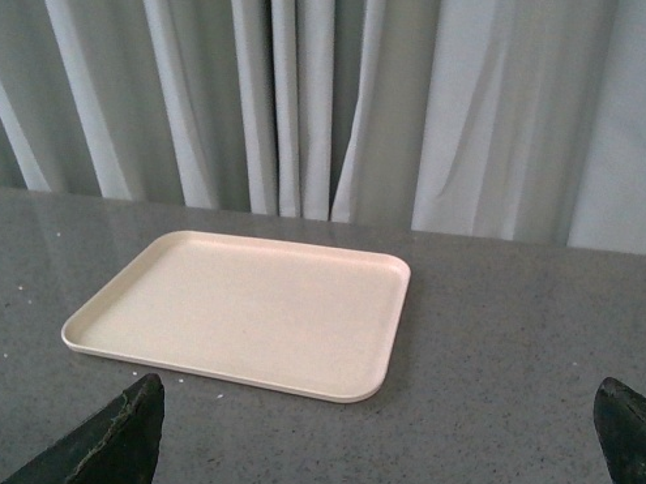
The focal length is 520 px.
The photo places pixel [42, 231] at a depth of 70 centimetres.
Pixel [572, 162] has a depth from the camera of 59 centimetres.
Along the camera's viewing axis, pixel [633, 316] is 50 centimetres out.
Pixel [325, 141] is at a depth of 64 centimetres.
The estimated depth of pixel [63, 316] from the camera is 53 centimetres.
The photo places pixel [18, 11] at a depth of 70 centimetres.
The Euclidean distance from pixel [572, 162] to pixel [633, 316] measures 19 centimetres.
